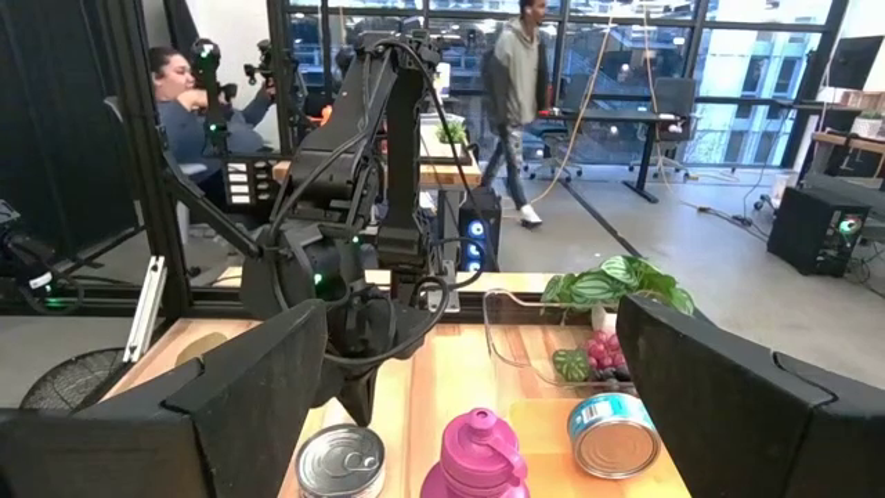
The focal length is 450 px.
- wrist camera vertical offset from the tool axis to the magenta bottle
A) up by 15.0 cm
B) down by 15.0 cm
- B
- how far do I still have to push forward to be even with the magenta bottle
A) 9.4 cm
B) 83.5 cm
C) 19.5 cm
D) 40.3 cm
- A
